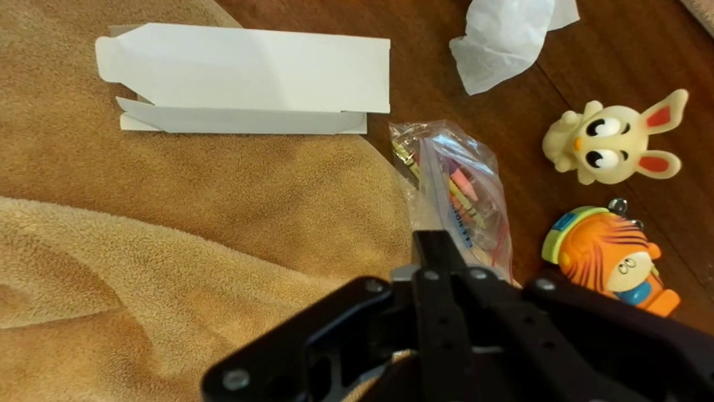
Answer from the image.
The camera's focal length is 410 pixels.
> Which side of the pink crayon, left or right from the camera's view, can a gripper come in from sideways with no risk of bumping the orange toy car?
Left.
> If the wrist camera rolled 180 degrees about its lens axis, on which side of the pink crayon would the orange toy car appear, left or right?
Left.
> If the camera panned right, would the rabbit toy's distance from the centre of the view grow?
No.
